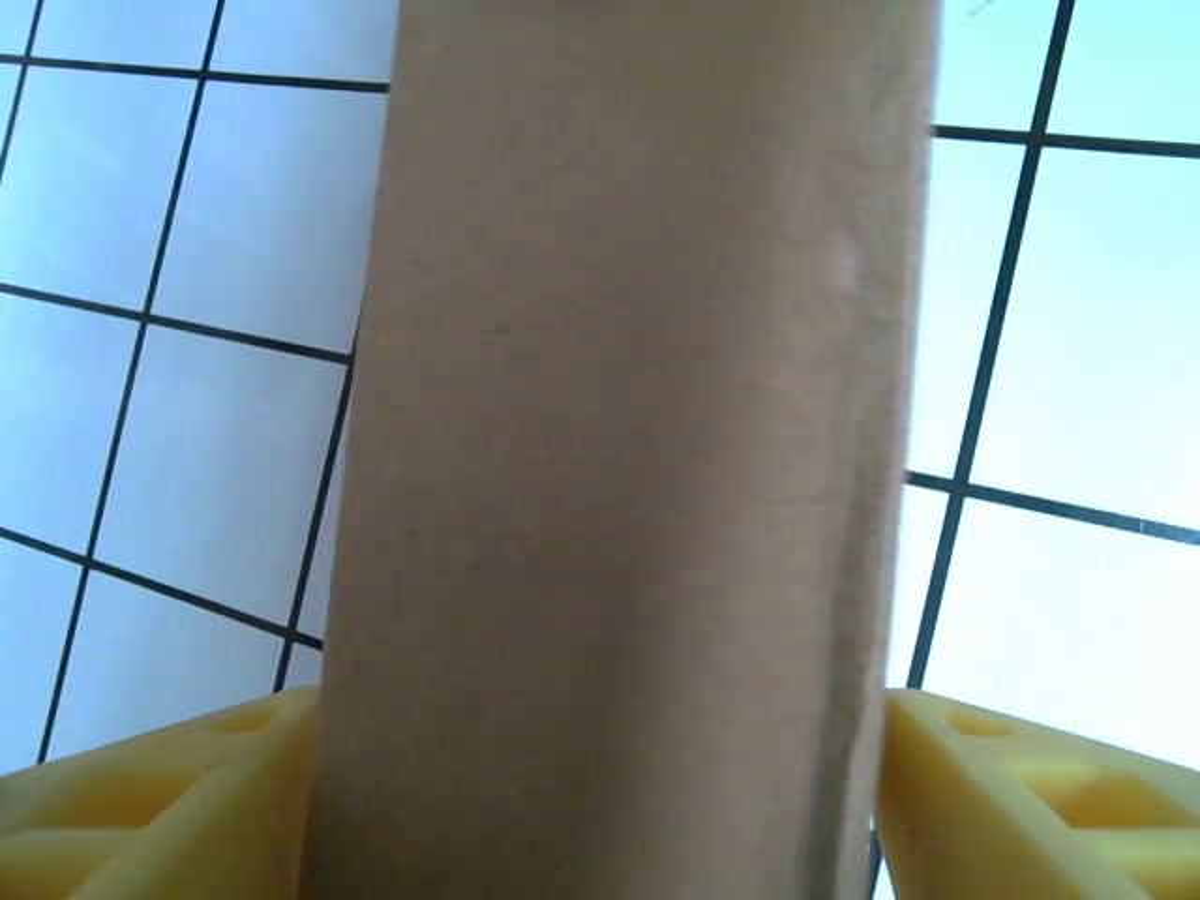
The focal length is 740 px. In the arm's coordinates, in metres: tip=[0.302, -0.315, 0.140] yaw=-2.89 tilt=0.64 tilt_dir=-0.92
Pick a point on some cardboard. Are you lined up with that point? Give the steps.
Cardboard: at (614, 563)
Spot straight below the gripper: (607, 724)
Offset right in the image ≈ 0.007 m
Offset up in the image ≈ 0.021 m
Image right, in the arm's axes = (cos(yaw), sin(yaw)) = (cos(-2.89), sin(-2.89)) = (-0.969, -0.249)
Image up, in the arm's axes = (-sin(yaw), cos(yaw)) = (0.249, -0.969)
Move = offset right · image right + offset up · image up = 0.007 · (-0.969, -0.249) + 0.021 · (0.249, -0.969) = (-0.002, -0.022) m
Goal = tip + move = (0.302, -0.315) + (-0.002, -0.022) = (0.300, -0.337) m
Length of the move = √((-0.002)² + (-0.022)²) = 0.022 m
Lined up (within 0.02 m)? 0.022 ≥ 0.02, so no
